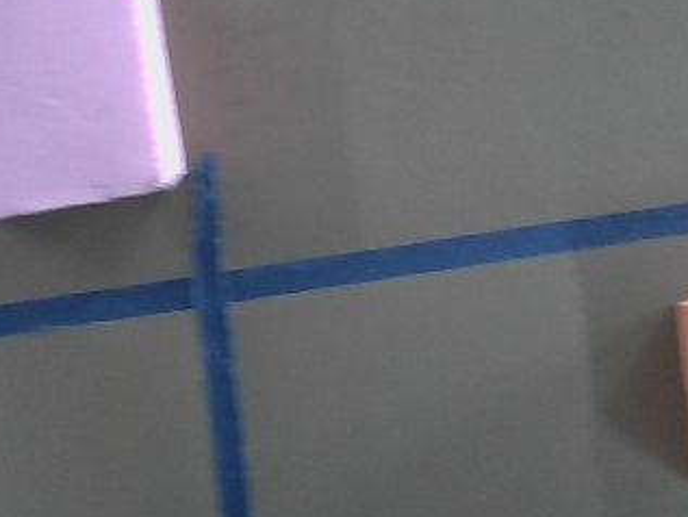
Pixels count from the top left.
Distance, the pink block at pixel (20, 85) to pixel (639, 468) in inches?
about 8.7 in

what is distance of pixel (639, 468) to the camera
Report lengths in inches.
about 12.8 in

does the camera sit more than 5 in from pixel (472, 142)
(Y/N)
Y

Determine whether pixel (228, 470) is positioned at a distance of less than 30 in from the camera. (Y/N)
Y

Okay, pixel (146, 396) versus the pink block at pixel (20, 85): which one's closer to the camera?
the pink block at pixel (20, 85)

